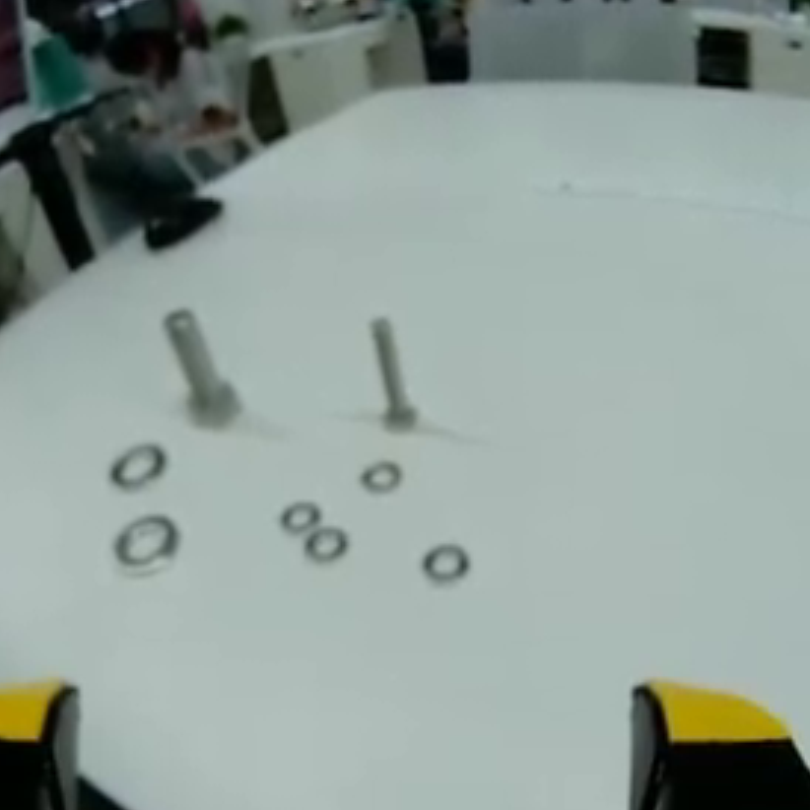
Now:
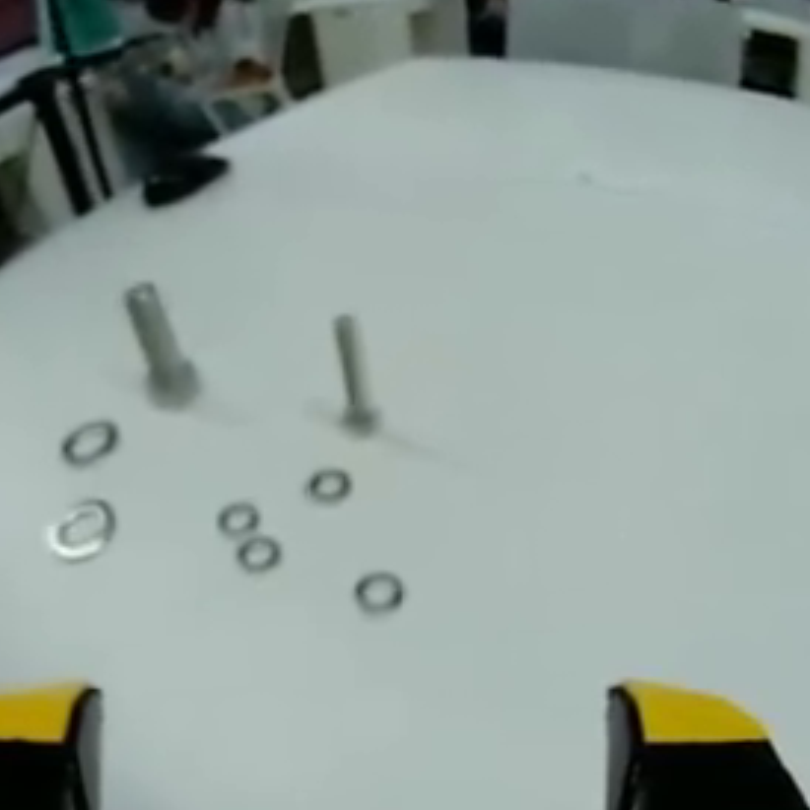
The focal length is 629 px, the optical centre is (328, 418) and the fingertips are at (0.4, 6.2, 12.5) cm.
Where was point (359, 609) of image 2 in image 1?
[429, 582]
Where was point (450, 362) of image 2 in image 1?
[474, 359]
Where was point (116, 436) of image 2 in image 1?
[164, 457]
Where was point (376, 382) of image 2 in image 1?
[409, 383]
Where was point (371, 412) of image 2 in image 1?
[409, 410]
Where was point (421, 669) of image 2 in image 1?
[492, 639]
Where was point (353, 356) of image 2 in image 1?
[390, 356]
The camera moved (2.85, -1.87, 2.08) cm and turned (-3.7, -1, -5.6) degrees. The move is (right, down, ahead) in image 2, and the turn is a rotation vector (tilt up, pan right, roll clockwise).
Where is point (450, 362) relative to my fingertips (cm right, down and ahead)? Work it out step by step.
In image 1: (474, 359)
Lens distortion: small
Without the rotation = (474, 359) rotated by (3.7, 1, 5.6) degrees = (494, 333)
Shift in x = 494 - 450 = 44 px
Pixels from centre = 494 - 328 = 166 px
Depth = (focal length · move right - pixels from centre · move ahead) / shift = (629 · 2.85 - 166 · 2.08) / 44 = (1792.65 - 345.28) / 44 = 1447.37 / 44 = 32.9 cm
Right of the camera ≈ 6.5 cm
Down from the camera ≈ -3.0 cm
Offset = (right, down, depth) - fingertips = (6.5, -3.0, 32.9) - (0.4, 6.2, 12.5) = (6.1, -9.2, 20.4) cm
Is that point where the fingertips would close? no
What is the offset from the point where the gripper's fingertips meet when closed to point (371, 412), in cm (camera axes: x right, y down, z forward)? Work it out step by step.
In image 1: (409, 410)
Lens distortion: small
Without the rotation = (409, 410) rotated by (3.7, 1, 5.6) degrees = (423, 378)
Shift in x = 423 - 371 = 52 px
Pixels from centre = 423 - 328 = 95 px
Depth = (focal length · move right - pixels from centre · move ahead) / shift = (629 · 2.85 - 95 · 2.08) / 52 = (1792.65 - 197.6) / 52 = 1595.05 / 52 = 30.7 cm
Right of the camera = (x - centre x) · depth / focal length = (371 - 328) · 30.7 / 629 = 2.1 cm
Down from the camera = (y - centre y) · depth / focal length = (412 - 418) · 30.7 / 629 = -0.3 cm
Offset = (right, down, depth) - fingertips = (2.1, -0.3, 30.7) - (0.4, 6.2, 12.5) = (1.7, -6.5, 18.2) cm
Is that point where the fingertips would close? no
